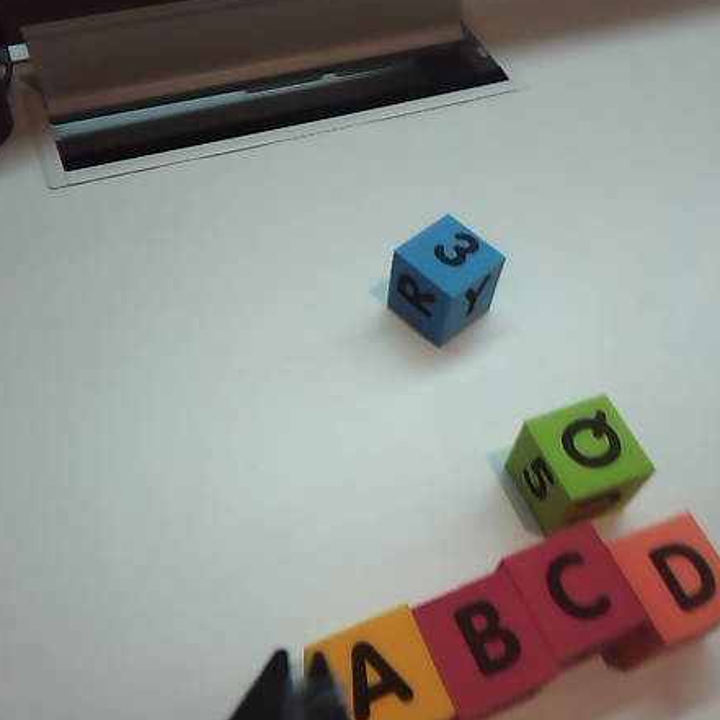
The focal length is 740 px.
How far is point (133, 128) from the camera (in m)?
0.58
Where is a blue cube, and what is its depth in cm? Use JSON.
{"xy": [444, 268], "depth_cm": 45.2}
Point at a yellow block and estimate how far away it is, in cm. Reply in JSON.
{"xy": [397, 699], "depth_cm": 31.3}
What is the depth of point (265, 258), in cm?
51.2
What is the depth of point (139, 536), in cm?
39.7
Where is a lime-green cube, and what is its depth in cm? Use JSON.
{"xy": [578, 462], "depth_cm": 38.4}
